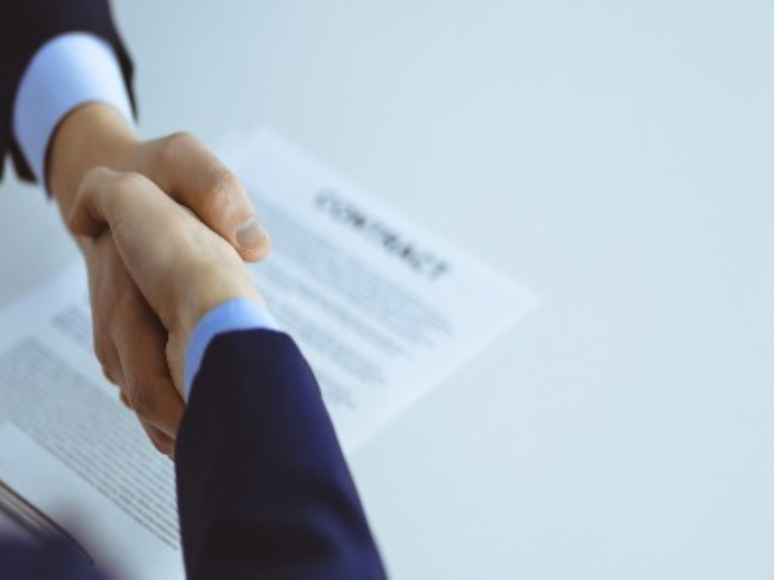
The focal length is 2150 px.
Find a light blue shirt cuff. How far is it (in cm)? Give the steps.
Location: (64, 89)
Edge pixels: (18, 144), (107, 43)
Size in the image = √((107 - 18)² + (144 - 43)²) = 135 px
True size ≈ 8.0 cm
Distance = focal length × true size / size in the image = 2150 × 8.0 / 135 = 127.4 cm
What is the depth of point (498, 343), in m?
1.220
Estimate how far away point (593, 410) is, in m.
1.194
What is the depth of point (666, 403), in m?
1.201
